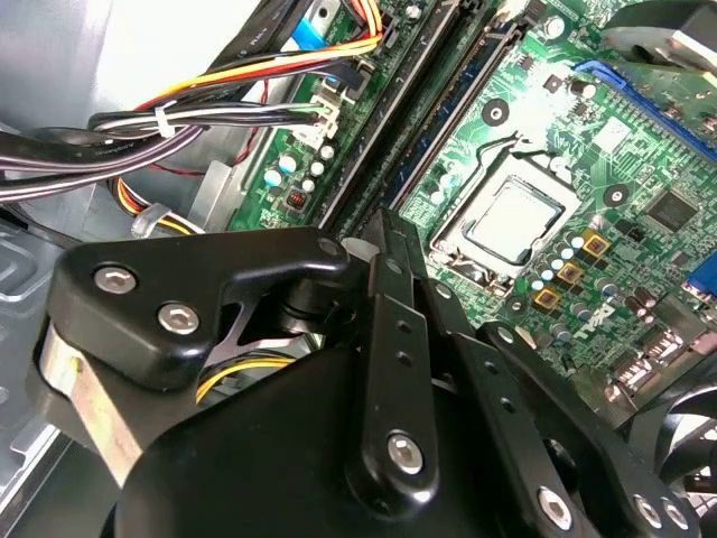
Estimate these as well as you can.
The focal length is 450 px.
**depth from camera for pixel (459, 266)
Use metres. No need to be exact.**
0.23

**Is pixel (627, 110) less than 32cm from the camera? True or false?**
true

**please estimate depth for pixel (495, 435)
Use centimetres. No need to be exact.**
8

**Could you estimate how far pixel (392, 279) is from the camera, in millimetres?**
116

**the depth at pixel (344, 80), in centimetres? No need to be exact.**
16

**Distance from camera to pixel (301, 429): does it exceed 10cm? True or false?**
false

